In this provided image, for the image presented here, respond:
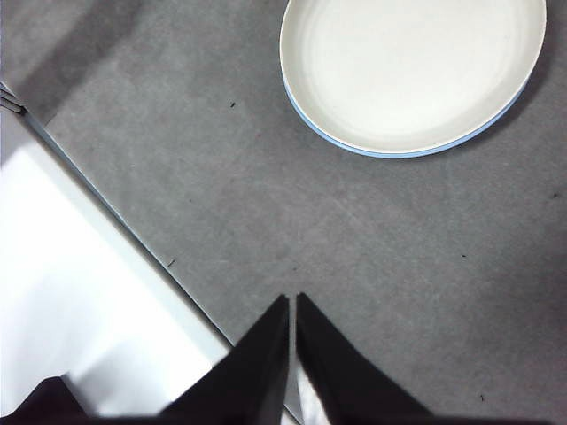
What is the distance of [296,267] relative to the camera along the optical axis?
0.330 metres

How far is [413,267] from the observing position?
1.004 feet

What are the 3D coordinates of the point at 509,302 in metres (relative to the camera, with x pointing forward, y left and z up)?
(0.285, -0.155, -0.065)

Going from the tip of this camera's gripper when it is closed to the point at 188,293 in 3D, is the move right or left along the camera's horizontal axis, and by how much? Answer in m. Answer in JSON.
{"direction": "left", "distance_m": 0.090}

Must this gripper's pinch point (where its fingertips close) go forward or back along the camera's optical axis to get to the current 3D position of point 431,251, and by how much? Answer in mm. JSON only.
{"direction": "forward", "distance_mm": 182}

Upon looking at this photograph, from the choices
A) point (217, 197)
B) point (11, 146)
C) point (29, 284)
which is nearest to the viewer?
point (217, 197)

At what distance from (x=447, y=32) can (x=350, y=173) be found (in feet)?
0.464

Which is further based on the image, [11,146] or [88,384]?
[11,146]

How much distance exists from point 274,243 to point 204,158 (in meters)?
0.107

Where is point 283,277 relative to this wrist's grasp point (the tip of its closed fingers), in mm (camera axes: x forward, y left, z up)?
(207, 6, -25)

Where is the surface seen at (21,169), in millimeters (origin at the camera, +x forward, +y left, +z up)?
(422, 283, 44)

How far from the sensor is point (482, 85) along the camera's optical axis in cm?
31.2

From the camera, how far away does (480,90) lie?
12.27 inches

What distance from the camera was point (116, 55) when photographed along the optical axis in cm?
42.6

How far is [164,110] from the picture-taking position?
0.395 meters

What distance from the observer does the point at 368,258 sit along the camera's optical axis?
0.316m

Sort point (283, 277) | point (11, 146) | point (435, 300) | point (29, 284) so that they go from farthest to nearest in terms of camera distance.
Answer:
point (11, 146) > point (29, 284) > point (283, 277) > point (435, 300)

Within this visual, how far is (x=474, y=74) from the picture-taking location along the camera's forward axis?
317 millimetres

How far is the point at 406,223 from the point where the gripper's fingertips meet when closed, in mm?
212

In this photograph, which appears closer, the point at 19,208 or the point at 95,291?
the point at 95,291

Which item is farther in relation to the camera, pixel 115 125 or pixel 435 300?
pixel 115 125

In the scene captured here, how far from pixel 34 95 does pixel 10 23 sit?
0.120 metres

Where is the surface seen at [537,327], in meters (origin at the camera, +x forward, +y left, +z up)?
(0.277, -0.171, -0.080)

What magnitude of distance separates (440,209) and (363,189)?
0.202 feet

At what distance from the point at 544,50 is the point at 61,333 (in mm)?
479

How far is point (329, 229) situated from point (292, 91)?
121 mm

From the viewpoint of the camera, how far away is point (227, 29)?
15.65 inches
